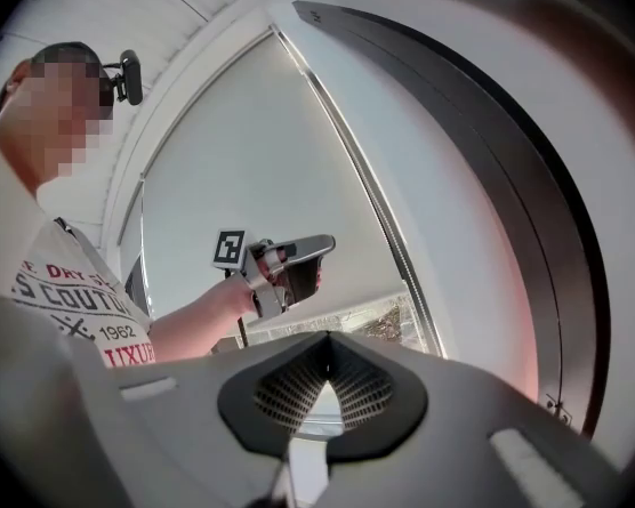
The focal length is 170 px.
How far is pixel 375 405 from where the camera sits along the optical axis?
62 millimetres

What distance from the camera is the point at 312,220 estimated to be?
48.5cm

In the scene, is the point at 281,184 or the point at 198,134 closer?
the point at 281,184

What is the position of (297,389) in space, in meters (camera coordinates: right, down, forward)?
(-0.012, 0.071, 0.077)

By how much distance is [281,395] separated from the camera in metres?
0.067

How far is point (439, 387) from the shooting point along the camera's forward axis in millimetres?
45

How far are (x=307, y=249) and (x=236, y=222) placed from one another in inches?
17.88

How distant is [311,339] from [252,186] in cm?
60.2

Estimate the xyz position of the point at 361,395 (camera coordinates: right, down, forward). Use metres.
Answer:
(0.021, 0.074, 0.073)

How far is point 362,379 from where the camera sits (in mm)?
73

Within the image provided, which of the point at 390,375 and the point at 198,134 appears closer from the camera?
the point at 390,375

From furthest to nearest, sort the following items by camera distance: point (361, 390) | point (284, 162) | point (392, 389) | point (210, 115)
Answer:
point (210, 115), point (284, 162), point (361, 390), point (392, 389)

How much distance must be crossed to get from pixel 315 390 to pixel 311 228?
42.5 cm

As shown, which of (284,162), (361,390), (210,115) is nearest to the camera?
(361,390)

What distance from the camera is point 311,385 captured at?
0.287ft

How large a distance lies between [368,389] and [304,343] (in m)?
0.041

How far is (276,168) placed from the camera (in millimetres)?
536

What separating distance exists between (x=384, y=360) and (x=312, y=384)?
49 millimetres

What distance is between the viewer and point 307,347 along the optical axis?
0.279 ft

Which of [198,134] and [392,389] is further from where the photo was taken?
[198,134]

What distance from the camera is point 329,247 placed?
10.18 inches

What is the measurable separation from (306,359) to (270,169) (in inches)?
23.54

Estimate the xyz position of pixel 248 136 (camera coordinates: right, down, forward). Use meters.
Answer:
(-0.289, -0.474, 0.599)
